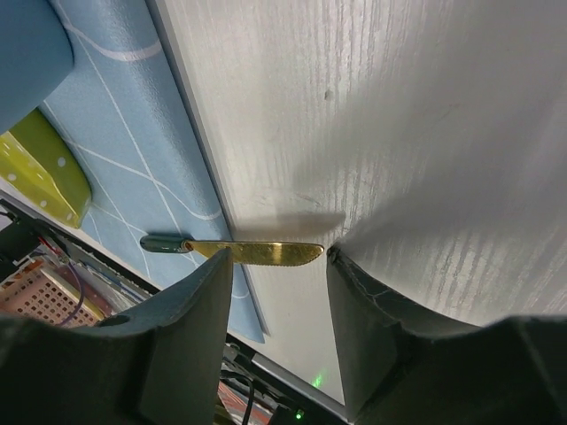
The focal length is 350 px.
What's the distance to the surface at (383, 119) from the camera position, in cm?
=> It's roughly 9.1 centimetres from the lens.
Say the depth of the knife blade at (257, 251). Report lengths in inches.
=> The knife blade at (257, 251) sits about 6.8 inches away.
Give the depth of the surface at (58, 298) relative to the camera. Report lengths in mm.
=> It's roughly 1041 millimetres from the lens.
